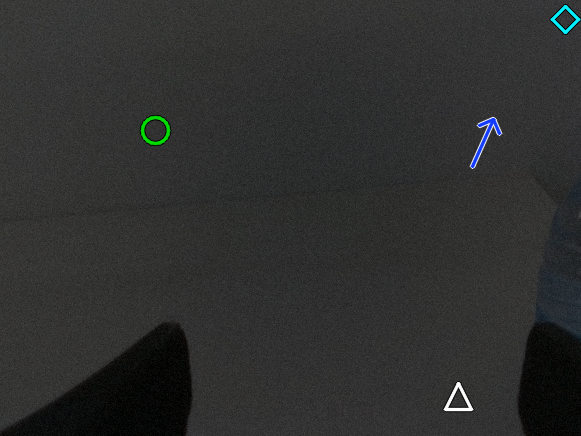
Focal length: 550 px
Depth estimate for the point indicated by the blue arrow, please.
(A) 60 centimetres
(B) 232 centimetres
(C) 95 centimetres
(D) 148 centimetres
A
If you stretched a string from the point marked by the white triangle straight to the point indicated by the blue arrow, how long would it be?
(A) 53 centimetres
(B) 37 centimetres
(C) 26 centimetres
B
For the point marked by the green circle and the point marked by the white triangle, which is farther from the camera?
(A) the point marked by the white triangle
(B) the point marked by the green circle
B
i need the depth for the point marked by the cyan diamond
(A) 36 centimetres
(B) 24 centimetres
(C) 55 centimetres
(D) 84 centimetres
C
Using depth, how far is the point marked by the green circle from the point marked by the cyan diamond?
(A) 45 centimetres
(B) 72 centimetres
A
